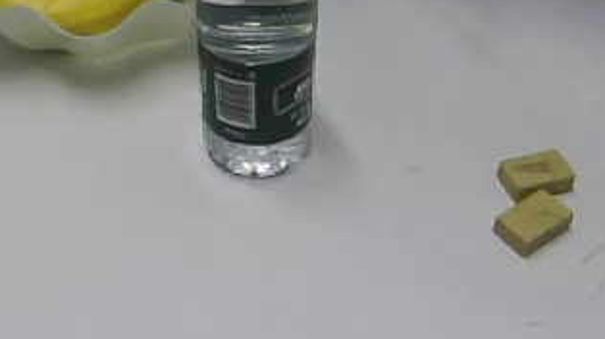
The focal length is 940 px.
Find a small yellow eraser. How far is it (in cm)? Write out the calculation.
Pixel: (538, 218)
Edge pixels: (504, 240), (562, 205)
Apparent size = sqrt((562 - 504)^2 + (240 - 205)^2) = 68 px
True size ≈ 3.4 cm
Depth = focal length * true size / apparent size = 940 * 3.4 / 68 = 47.0 cm
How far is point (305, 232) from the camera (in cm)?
46.7
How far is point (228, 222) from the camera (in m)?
0.472
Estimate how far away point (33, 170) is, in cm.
50.0
